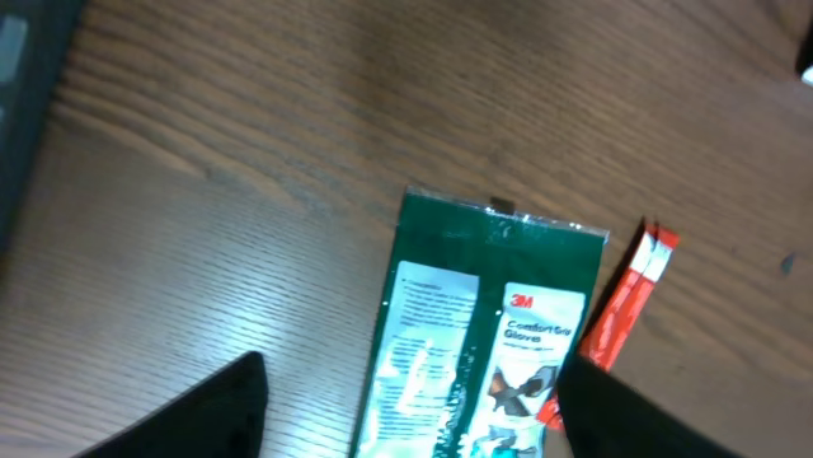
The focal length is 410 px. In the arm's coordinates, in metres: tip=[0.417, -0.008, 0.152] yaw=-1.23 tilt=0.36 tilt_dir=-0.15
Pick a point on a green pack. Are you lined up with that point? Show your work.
Green pack: at (489, 284)
Where the gripper would land: (362, 247)
Gap right in the image ≈ 0.078 m
Gap up in the image ≈ -0.023 m
Image right, in the arm's axes = (cos(yaw), sin(yaw)) = (cos(-1.23), sin(-1.23)) = (0.334, -0.942)
Image up, in the arm's axes = (-sin(yaw), cos(yaw)) = (0.942, 0.334)
Move = gap right × image right + gap up × image up = 0.078 × (0.334, -0.942) + (-0.023) × (0.942, 0.334) = (0.004, -0.081) m
New position = tip + move = (0.417, -0.008) + (0.004, -0.081) = (0.421, -0.089) m
Distance to move = √(0.004² + (-0.081)²) = 0.081 m
Lined up (within 0.02 m)? 0.081 ≥ 0.02, so no
